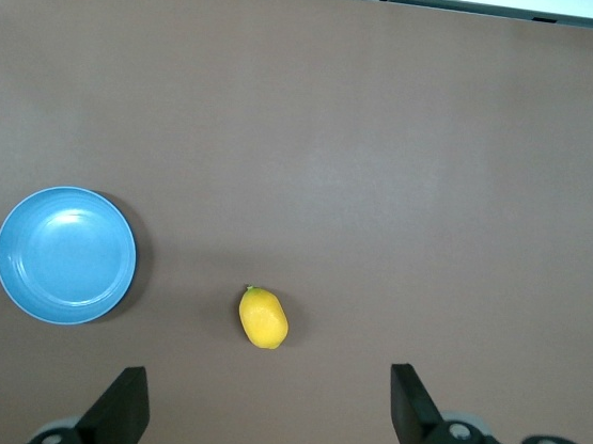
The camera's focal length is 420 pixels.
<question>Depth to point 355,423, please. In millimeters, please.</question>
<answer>Approximately 621 mm.</answer>
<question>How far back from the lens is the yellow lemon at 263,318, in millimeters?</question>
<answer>It's roughly 556 mm from the lens.</answer>
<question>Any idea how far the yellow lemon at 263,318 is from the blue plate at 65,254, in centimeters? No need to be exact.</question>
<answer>approx 31 cm</answer>
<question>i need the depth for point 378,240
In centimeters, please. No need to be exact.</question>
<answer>62 cm or so.</answer>
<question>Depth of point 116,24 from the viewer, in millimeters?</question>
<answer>It's about 606 mm away.</answer>
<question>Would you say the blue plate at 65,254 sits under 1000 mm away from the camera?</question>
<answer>Yes</answer>
